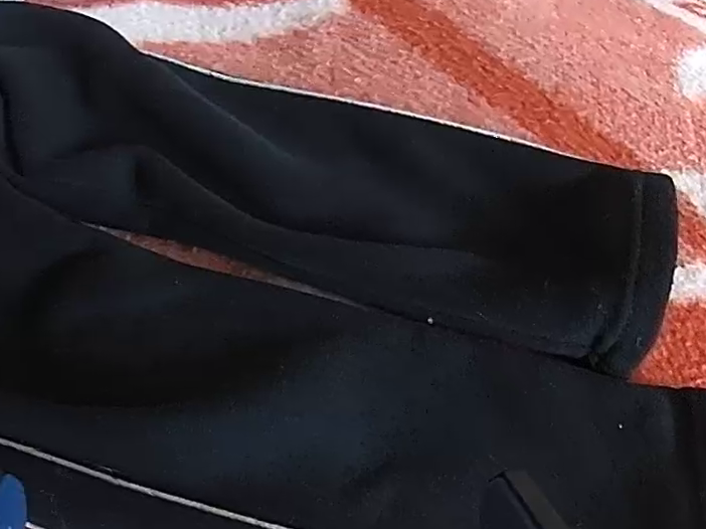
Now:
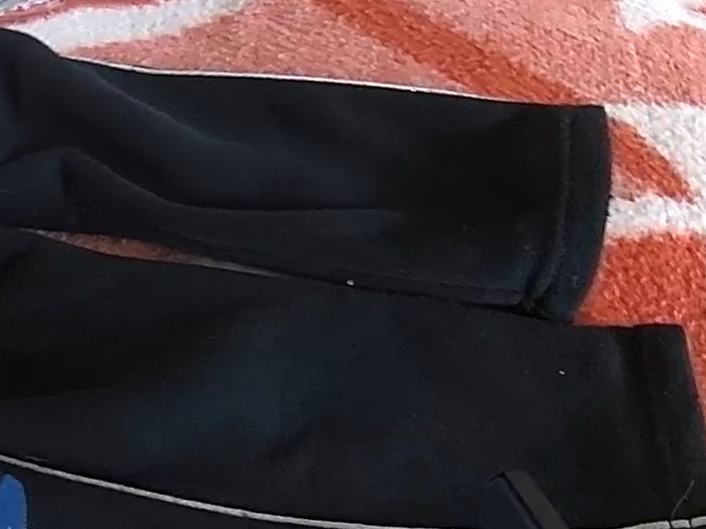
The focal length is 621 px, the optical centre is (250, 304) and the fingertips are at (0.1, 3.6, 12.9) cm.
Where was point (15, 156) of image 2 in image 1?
[86, 147]
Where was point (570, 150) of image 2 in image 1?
[642, 217]
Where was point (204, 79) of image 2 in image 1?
[281, 95]
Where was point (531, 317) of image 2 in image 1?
[594, 371]
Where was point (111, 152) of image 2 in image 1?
[187, 157]
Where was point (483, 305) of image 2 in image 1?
[551, 355]
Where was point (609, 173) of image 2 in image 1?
[675, 243]
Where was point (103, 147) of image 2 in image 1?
[179, 150]
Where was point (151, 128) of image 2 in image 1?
[231, 137]
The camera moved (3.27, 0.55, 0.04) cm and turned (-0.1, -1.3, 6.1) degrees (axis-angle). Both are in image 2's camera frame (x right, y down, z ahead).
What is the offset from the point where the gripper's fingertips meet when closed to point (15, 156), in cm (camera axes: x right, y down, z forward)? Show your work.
In image 1: (86, 147)
Lens distortion: too large to triangulate
Estimated depth ~ 26.9 cm
Right of the camera ~ -10.9 cm
Down from the camera ~ -6.9 cm
From the fingertips = (right, down, depth) - fingertips = (-10.9, -6.9, 26.9) - (0.1, 3.6, 12.9) = (-11.0, -10.5, 14.0) cm
Between the fingers? no
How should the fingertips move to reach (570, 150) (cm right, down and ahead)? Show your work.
In image 1: (642, 217)
Lens distortion: too large to triangulate
Estimated depth ~ 18.8 cm
Right of the camera ~ 11.0 cm
Down from the camera ~ -5.3 cm
From the fingertips = (right, down, depth) - fingertips = (11.0, -5.3, 18.8) - (0.1, 3.6, 12.9) = (10.9, -8.9, 5.9) cm
Between the fingers? no
